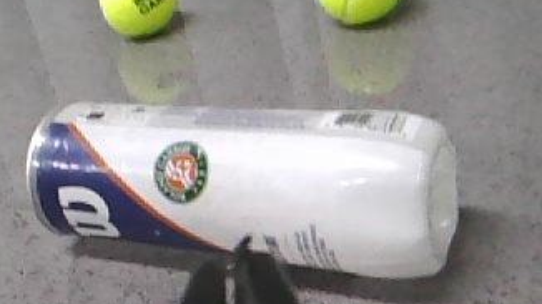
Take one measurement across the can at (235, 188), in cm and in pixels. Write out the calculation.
True span ≈ 21.2 cm
Edge pixels: (28, 183), (457, 195)
Span in the image = √((457 - 28)² + (195 - 183)²) = 429 px
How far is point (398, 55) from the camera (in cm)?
59.1
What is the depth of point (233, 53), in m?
0.66
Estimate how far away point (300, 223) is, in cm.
35.5
